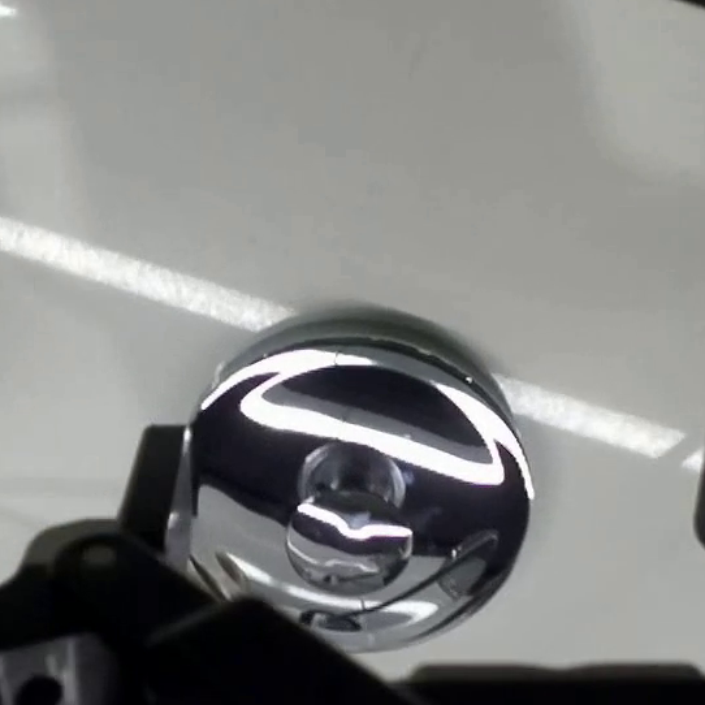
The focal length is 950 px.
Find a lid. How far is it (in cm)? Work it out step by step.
Position in the image: (358, 500)
Edges: (202, 404), (520, 546)
Apparent size = √((520 - 202)² + (546 - 404)²) = 348 px
Real size ≈ 12.2 cm
Depth = focal length × real size / apparent size = 950 × 12.2 / 348 = 33.3 cm
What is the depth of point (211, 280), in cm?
33.1
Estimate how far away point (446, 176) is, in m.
0.309
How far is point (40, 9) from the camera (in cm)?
30.4
